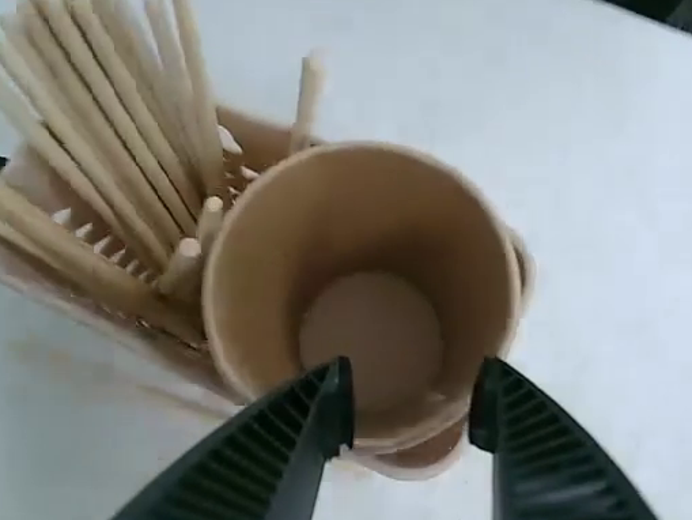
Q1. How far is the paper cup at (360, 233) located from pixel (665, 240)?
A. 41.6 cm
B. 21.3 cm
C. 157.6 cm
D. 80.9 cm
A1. B

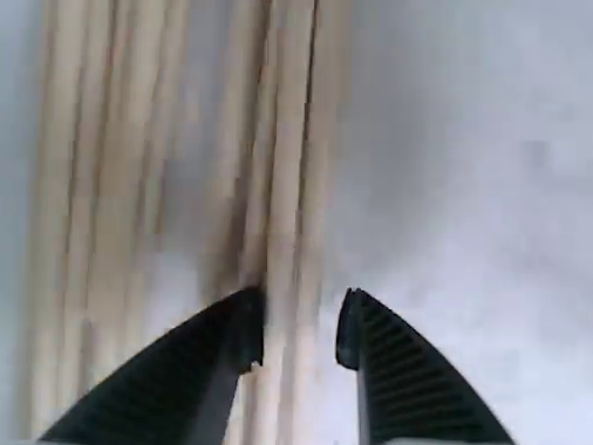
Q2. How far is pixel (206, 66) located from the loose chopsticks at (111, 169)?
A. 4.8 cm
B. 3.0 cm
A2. B

